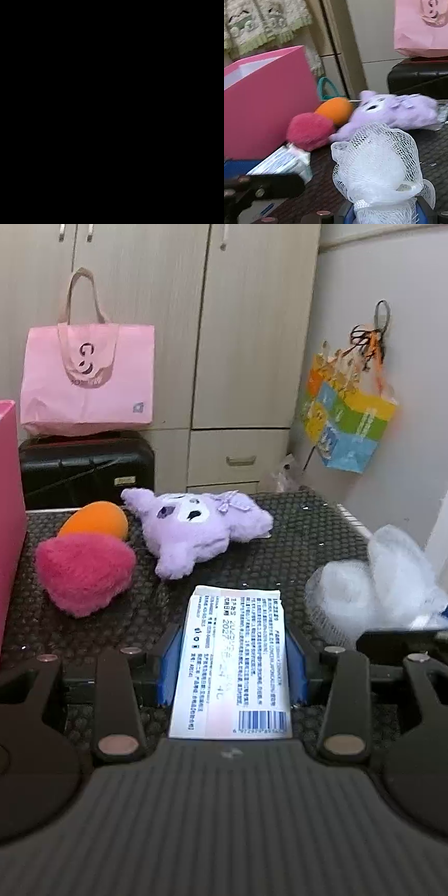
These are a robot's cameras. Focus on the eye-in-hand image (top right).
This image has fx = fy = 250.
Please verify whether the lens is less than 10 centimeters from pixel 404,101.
no
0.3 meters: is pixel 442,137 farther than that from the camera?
no
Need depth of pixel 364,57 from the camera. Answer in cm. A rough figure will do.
roughly 116 centimeters
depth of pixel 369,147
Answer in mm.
roughly 136 millimeters
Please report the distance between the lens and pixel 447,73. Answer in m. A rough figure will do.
roughly 0.79 meters
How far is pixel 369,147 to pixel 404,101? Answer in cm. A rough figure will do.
roughly 15 centimeters
